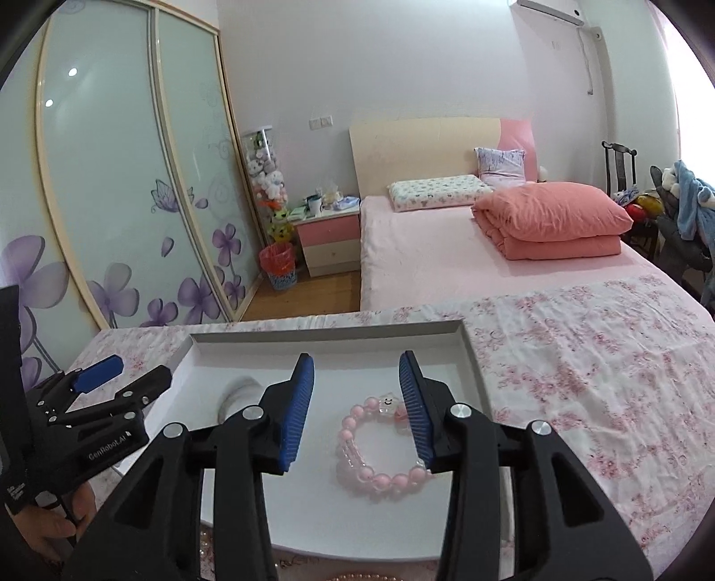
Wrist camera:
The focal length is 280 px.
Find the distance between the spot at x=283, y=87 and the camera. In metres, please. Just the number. 1.64
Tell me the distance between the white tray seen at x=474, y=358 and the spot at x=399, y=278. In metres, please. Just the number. 0.81
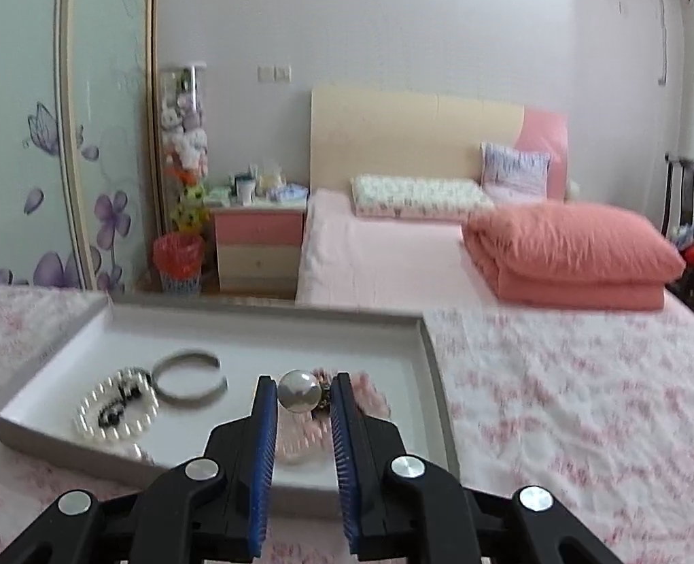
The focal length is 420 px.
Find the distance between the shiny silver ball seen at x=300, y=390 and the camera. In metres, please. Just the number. 0.12
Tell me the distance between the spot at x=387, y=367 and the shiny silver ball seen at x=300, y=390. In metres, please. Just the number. 0.25
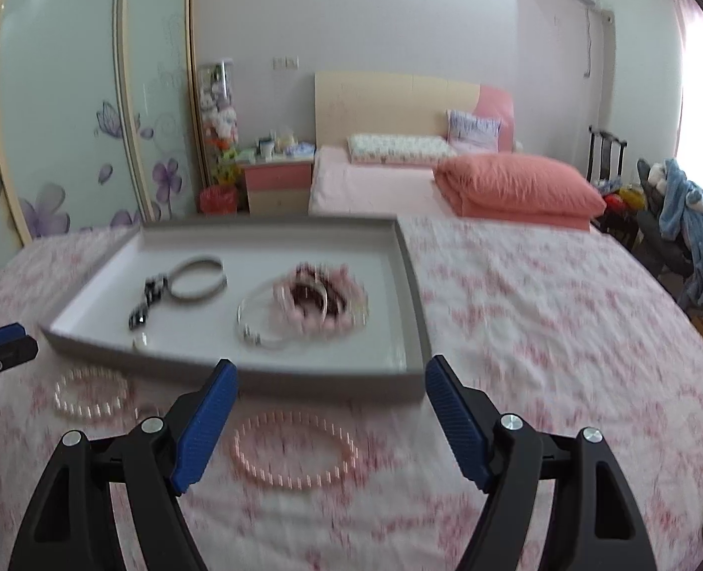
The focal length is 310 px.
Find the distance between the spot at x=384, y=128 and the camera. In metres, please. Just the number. 1.93
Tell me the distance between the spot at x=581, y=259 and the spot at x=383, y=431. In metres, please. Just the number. 0.37
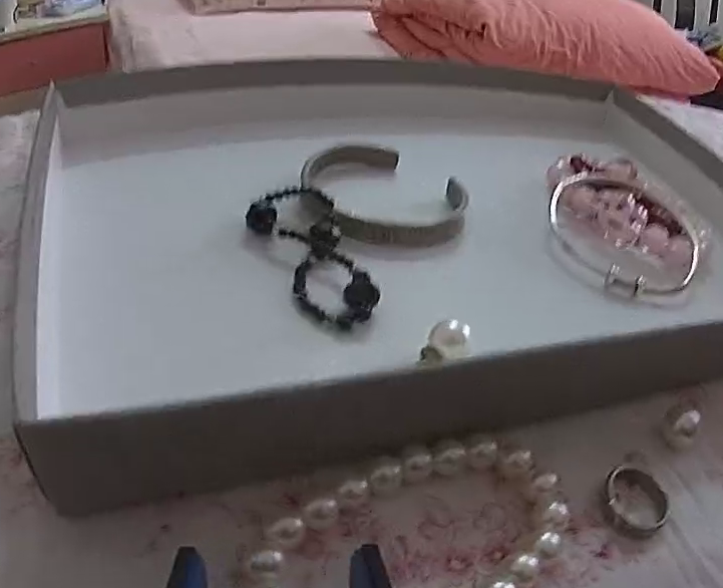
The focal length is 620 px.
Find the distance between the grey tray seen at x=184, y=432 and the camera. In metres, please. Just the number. 0.12
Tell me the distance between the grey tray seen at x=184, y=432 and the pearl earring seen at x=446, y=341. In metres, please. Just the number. 0.09
